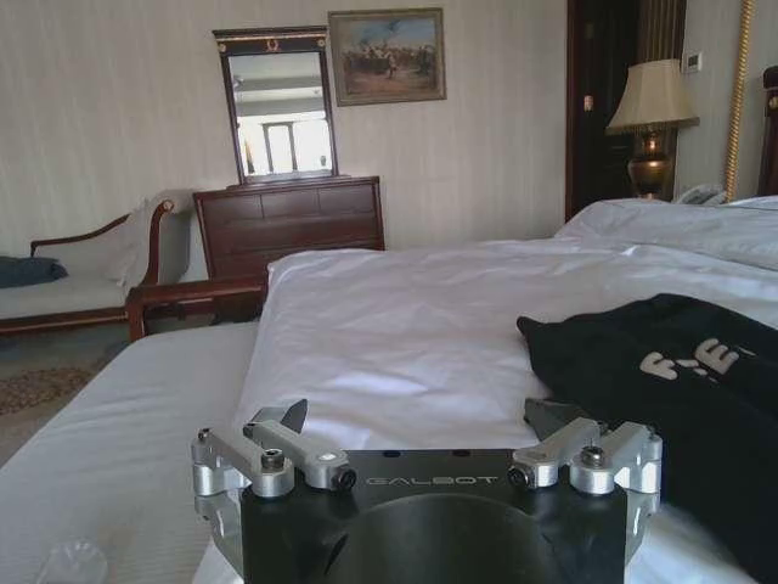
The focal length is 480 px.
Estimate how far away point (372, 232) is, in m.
3.189
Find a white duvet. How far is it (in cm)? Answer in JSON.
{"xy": [401, 347], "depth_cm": 72.5}
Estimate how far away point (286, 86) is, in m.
3.281
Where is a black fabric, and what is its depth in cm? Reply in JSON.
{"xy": [682, 365], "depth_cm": 58.6}
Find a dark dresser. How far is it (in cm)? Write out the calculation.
Pixel: (252, 225)
Edges: (202, 235), (381, 217)
Apparent span = √((381 − 202)² + (235 − 217)²) = 180 px
Physical span ≈ 114.2 cm
Distance = focal length × physical span ÷ apparent span = 480 × 114.2 ÷ 180 = 304.5 cm
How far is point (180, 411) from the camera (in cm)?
97.2
